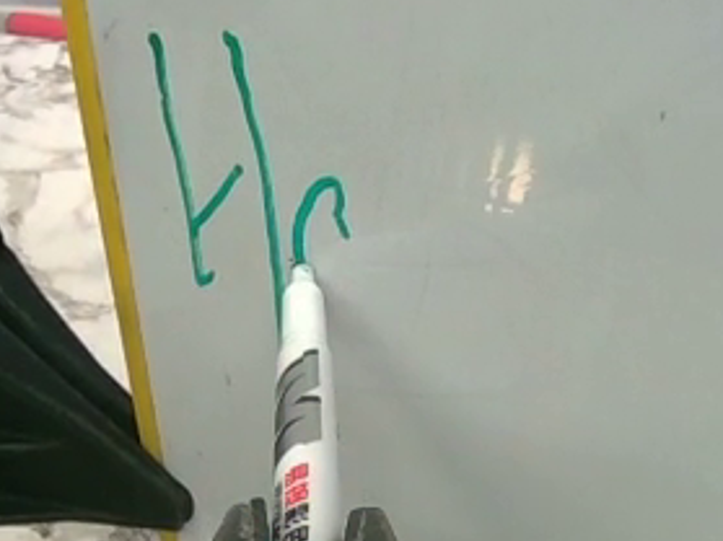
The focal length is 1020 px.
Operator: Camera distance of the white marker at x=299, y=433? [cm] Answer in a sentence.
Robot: I'd say 15.8 centimetres.
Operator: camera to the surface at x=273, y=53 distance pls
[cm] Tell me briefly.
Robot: Around 18.9 centimetres.
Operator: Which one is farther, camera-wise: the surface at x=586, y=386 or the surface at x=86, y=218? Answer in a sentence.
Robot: That would be the surface at x=86, y=218.
